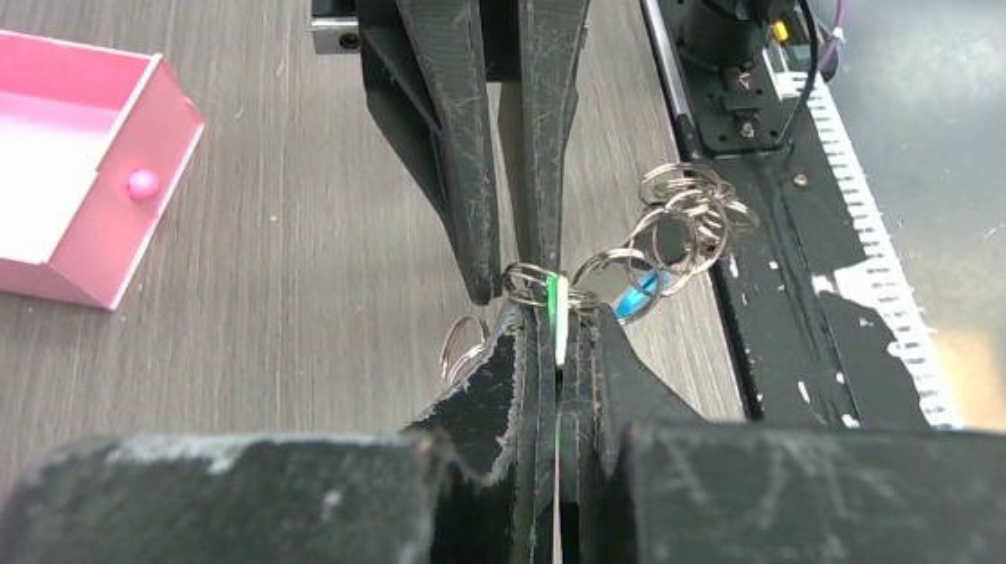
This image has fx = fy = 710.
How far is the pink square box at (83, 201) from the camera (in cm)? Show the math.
Actual size ≈ 16.1 cm
Edge pixels: (68, 301), (106, 50)
Size in the image = √((106 - 68)² + (301 - 50)²) = 254 px
Depth = focal length · actual size / size in the image = 710 · 16.1 / 254 = 45.0 cm
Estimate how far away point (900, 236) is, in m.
0.507
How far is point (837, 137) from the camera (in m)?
0.544
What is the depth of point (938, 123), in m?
0.557
